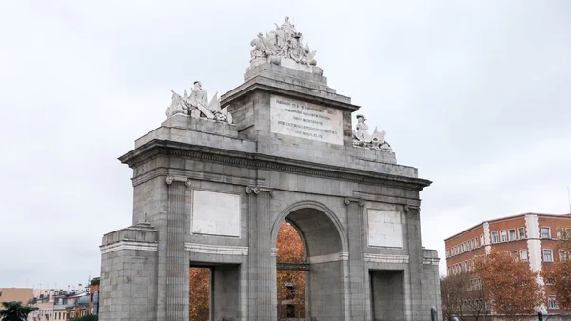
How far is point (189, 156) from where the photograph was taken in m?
27.1

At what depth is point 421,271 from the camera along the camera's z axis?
34.1 meters

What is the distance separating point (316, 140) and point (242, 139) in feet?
14.0

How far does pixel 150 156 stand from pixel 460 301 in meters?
44.6

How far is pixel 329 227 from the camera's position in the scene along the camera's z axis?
1253 inches

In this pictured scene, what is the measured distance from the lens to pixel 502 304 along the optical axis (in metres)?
56.6

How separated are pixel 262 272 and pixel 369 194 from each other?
7.62m

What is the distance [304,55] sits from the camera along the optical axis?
3272cm

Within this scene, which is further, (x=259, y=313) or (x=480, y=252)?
(x=480, y=252)

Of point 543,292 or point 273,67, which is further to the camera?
point 543,292

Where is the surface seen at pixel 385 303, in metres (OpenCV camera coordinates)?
(5.20, 7.39, 34.16)

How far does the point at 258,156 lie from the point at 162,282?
6800mm

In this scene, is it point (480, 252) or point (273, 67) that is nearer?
point (273, 67)

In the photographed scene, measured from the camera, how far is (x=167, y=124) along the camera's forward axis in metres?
27.7

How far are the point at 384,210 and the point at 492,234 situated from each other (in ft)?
152

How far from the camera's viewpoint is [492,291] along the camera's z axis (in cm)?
5678

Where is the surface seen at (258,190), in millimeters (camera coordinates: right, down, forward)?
(-1181, 1284, 28734)

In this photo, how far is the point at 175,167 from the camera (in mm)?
26734

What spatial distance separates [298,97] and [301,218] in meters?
6.00

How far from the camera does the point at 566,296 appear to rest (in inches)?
1852

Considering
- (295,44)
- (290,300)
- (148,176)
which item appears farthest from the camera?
(290,300)

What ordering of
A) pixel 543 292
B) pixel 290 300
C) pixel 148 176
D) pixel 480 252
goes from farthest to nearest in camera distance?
1. pixel 480 252
2. pixel 543 292
3. pixel 290 300
4. pixel 148 176

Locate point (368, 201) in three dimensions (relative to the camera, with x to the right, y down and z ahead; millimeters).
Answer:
(4151, 2040, 32906)
